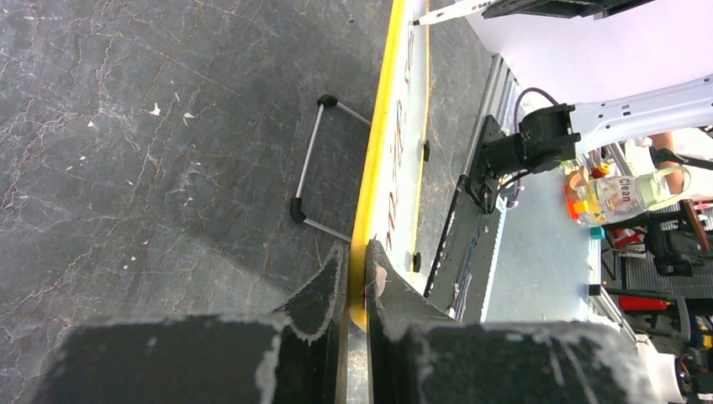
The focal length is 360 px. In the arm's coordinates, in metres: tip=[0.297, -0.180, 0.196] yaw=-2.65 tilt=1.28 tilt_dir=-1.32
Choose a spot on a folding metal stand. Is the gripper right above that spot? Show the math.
Folding metal stand: pixel (328, 101)
Going straight down, the gripper lands at: (210, 284)
Error right in the image ≈ 0.104 m
Error up in the image ≈ 0.207 m
Image right, in the arm's axes = (cos(yaw), sin(yaw)) = (cos(-2.65), sin(-2.65)) = (-0.882, -0.472)
Image up, in the arm's axes = (-sin(yaw), cos(yaw)) = (0.472, -0.882)
Move = error right × image right + error up × image up = 0.104 × (-0.882, -0.472) + 0.207 × (0.472, -0.882) = (0.006, -0.232) m
Goal = tip + move = (0.297, -0.180) + (0.006, -0.232) = (0.303, -0.412) m
Distance to move = √(0.006² + (-0.232)²) = 0.232 m
Lined up (within 0.02 m)? 0.232 ≥ 0.02, so no
